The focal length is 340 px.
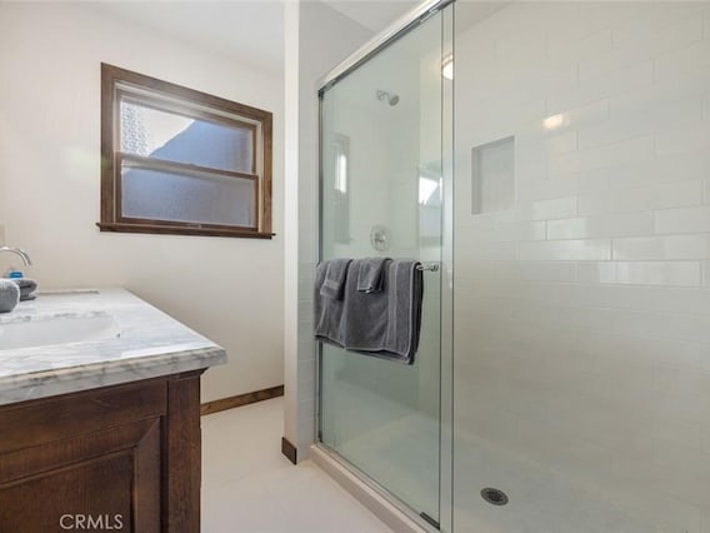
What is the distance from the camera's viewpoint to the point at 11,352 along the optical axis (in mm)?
555

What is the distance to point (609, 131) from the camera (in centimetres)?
146

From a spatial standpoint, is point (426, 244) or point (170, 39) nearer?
point (426, 244)

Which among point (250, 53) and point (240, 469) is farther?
point (250, 53)

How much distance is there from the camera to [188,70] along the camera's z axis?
2.05 metres

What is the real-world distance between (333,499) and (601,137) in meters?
1.91

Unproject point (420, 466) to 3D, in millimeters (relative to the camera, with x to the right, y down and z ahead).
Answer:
(264, 805, 1391)

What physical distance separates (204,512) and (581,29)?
2.56 m

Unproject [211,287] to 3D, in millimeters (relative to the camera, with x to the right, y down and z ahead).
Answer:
(-908, 130, 2160)

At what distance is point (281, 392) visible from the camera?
2459mm

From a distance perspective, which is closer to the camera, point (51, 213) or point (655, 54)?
point (655, 54)

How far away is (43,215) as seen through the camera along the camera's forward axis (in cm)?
166

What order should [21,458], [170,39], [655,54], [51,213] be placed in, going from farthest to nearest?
[170,39] > [51,213] > [655,54] > [21,458]

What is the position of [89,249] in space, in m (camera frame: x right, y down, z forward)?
(-1.39, -0.09, 1.77)

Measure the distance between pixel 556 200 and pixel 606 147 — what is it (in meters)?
0.28

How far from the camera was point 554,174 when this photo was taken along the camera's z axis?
1638 mm

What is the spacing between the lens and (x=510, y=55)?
1.80m

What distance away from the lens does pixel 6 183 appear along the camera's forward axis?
5.16 feet

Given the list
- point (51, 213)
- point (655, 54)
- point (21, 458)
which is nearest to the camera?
point (21, 458)

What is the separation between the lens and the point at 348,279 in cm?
148

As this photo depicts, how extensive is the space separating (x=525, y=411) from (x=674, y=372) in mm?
629

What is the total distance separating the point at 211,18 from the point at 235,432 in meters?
2.27

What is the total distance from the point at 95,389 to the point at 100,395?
0.04ft
